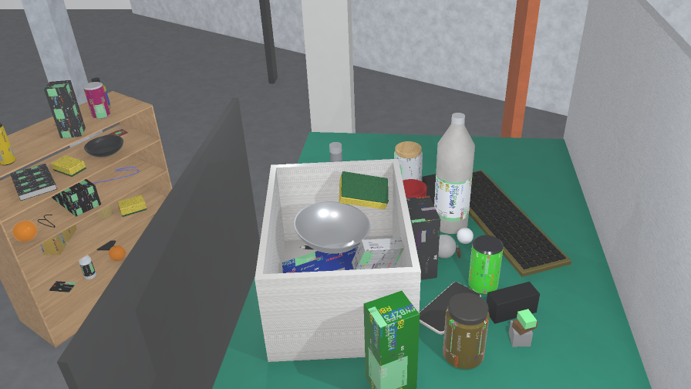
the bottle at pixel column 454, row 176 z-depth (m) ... 1.4
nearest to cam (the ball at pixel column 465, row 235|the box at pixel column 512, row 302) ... box
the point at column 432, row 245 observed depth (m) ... 1.3
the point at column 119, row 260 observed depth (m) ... 2.4
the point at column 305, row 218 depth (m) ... 1.3
